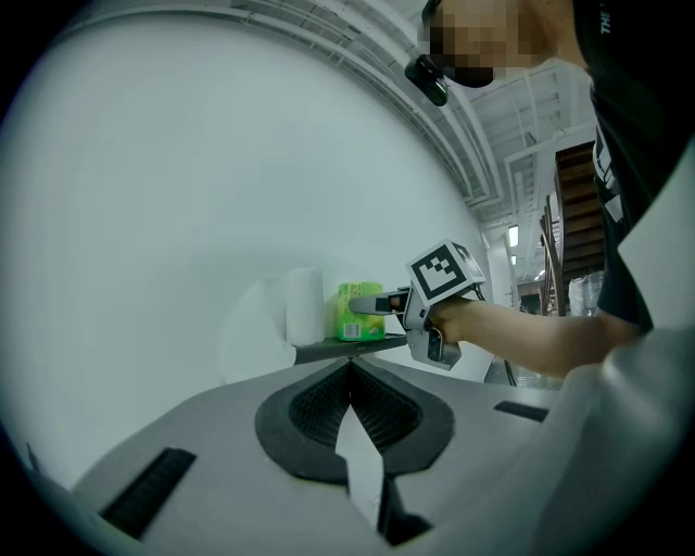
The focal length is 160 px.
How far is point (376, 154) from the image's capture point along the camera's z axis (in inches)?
22.85

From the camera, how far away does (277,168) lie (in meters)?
0.307

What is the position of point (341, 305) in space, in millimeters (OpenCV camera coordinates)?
(-13, 50, 289)

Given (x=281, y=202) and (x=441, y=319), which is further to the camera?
(x=281, y=202)

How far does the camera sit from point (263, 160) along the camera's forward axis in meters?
0.288

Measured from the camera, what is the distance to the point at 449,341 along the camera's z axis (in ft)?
0.680

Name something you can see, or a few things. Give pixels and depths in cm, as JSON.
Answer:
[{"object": "white old roll", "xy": [304, 306], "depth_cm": 22.5}, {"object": "green-wrapped new roll", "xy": [356, 327], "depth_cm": 26.7}]

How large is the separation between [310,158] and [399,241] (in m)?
0.380

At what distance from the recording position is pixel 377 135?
25.03 inches

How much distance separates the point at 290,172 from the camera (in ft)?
1.068

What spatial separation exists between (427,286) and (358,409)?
0.160 m

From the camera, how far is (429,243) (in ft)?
2.381

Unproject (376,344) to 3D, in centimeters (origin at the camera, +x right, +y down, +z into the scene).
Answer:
(4.7, 11.6, 26.8)

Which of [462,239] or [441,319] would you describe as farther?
[462,239]

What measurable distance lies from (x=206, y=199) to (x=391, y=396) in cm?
36.4

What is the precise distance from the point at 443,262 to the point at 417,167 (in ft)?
3.319

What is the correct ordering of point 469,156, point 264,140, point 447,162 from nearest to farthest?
point 264,140, point 469,156, point 447,162

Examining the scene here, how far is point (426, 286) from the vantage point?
0.647ft
